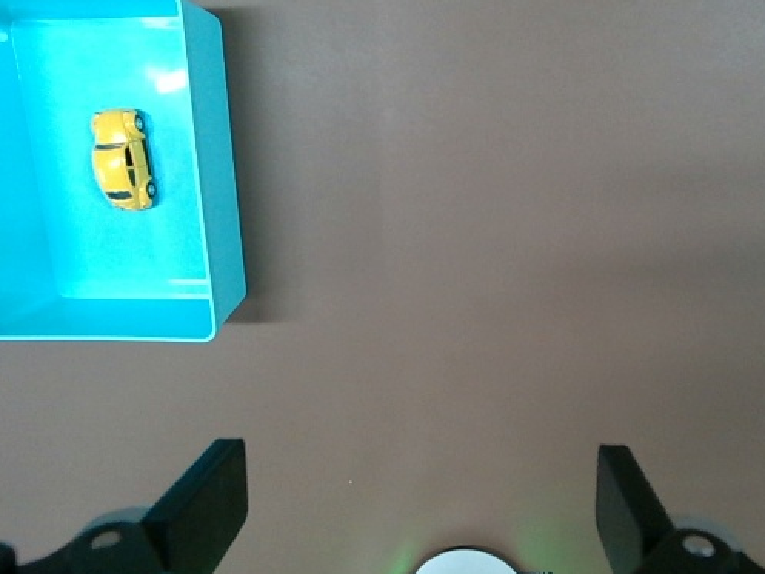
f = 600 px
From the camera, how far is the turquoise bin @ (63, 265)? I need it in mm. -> It's about 668 millimeters away.
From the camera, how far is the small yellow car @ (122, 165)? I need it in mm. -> It's about 598 millimeters away.
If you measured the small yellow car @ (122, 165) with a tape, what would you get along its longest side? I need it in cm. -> My estimate is 10.4 centimeters.
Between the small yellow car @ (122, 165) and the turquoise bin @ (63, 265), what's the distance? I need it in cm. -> Around 16.4 centimeters, point to point.
